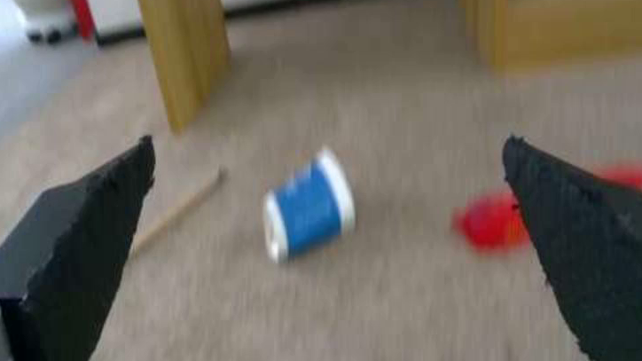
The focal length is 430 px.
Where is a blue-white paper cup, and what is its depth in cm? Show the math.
Pixel: (309, 215)
Edge pixels: (263, 224), (349, 184)
Size in the image = √((349 − 263)² + (224 − 184)²) = 95 px
Physical size ≈ 12.5 cm
Depth = focal length × physical size ÷ size in the image = 430 × 12.5 ÷ 95 = 56.6 cm
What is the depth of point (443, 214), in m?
0.59
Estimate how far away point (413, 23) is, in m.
1.16
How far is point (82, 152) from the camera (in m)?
0.97
